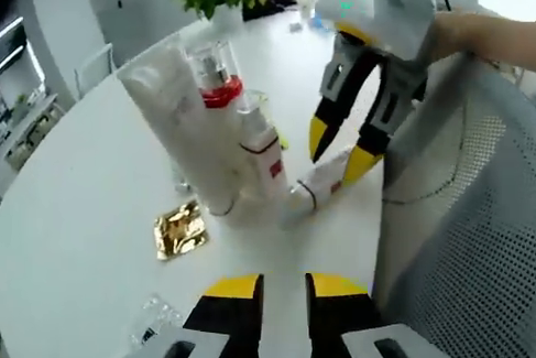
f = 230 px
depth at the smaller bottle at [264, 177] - 0.210 m
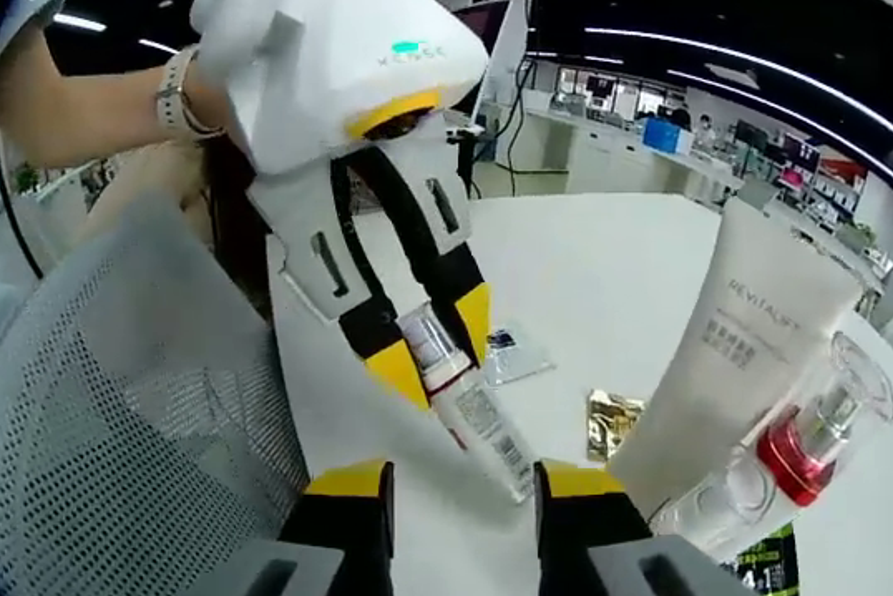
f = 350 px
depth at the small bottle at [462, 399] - 0.168 m
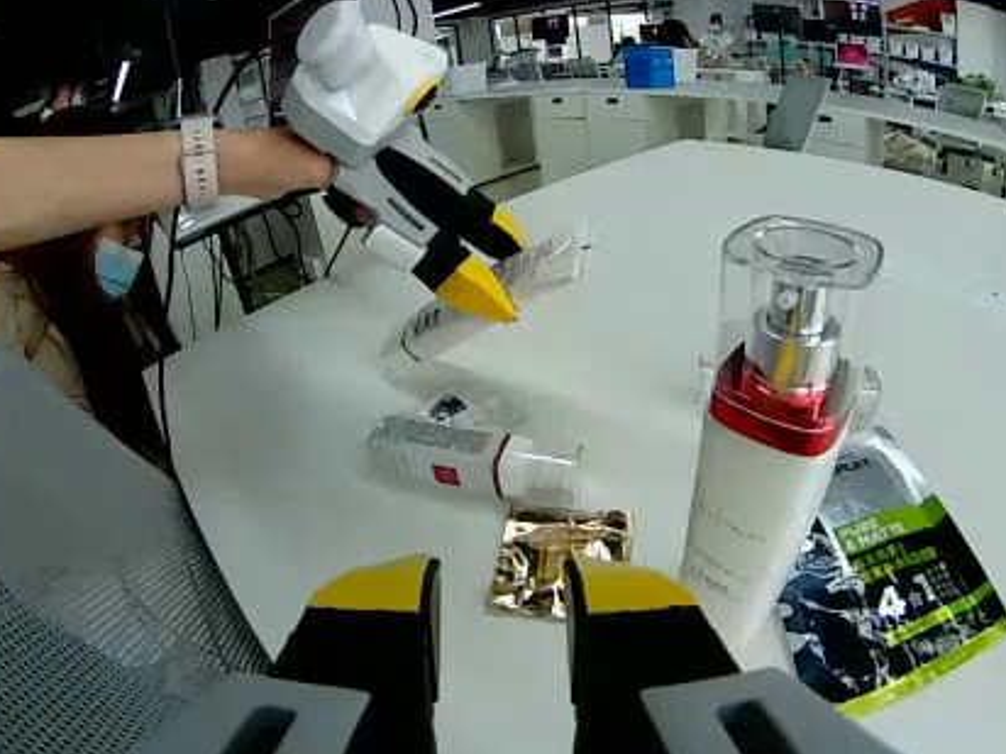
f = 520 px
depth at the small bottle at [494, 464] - 0.259 m
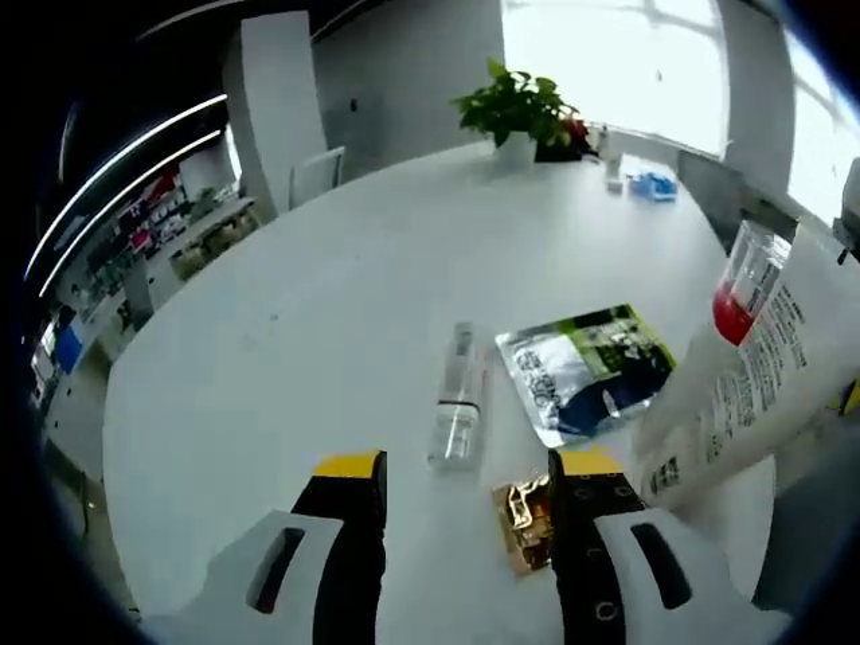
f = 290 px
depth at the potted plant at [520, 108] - 0.624 m
